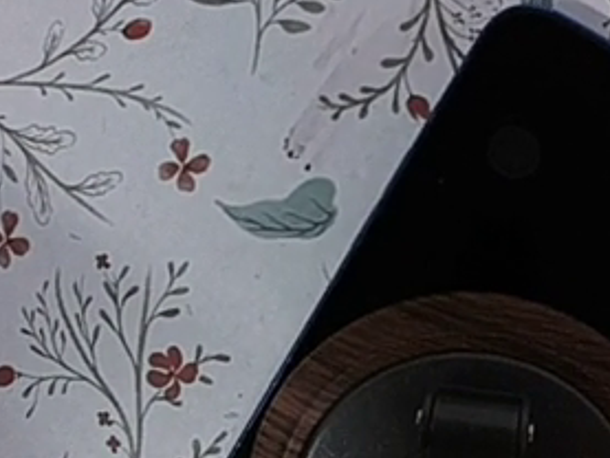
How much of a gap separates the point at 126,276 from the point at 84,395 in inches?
1.28

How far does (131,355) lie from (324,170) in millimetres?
65

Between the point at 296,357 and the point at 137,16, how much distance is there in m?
0.095

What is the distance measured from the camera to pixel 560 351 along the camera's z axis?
0.141 m

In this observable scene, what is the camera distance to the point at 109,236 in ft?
0.601

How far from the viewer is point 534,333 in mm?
143

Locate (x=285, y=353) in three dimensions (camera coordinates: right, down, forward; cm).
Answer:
(-0.5, 2.8, 17.1)

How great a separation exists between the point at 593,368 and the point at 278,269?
74 mm

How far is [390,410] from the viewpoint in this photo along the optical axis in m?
0.148

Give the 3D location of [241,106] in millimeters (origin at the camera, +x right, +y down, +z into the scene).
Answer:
(-15, -29, 177)

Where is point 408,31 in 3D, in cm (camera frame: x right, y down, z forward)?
(2.4, -4.6, 16.9)

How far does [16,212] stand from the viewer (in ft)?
0.623

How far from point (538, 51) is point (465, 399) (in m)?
0.075

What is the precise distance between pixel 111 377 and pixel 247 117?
7.2cm

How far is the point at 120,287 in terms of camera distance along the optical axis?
0.182 meters

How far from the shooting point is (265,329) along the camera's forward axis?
0.173 meters

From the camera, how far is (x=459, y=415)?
134 mm

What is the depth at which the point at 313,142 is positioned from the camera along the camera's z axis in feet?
0.567
